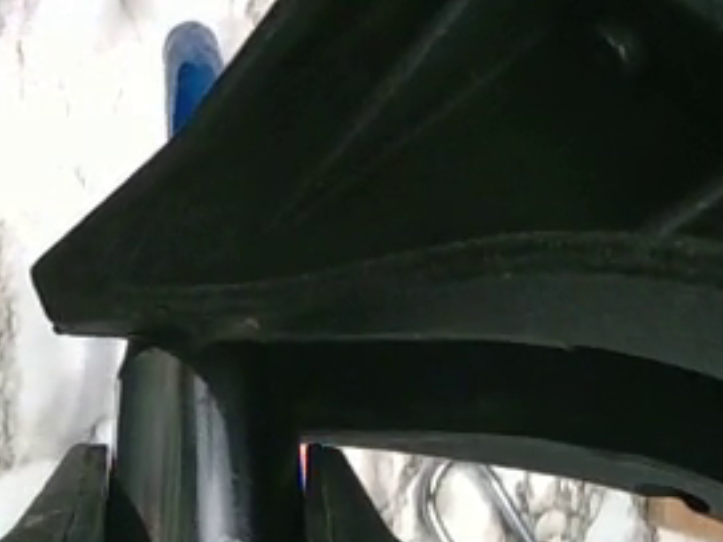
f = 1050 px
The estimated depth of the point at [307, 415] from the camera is 14.2 centimetres.
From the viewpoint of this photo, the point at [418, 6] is 13.1 centimetres away.
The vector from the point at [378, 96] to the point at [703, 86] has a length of 3.7 centimetres.
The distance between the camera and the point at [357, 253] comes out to 11.9 centimetres.
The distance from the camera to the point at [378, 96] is 12.3 centimetres.
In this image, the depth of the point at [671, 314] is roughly 9.5 centimetres.
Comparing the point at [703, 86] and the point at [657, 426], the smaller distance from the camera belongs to the point at [703, 86].
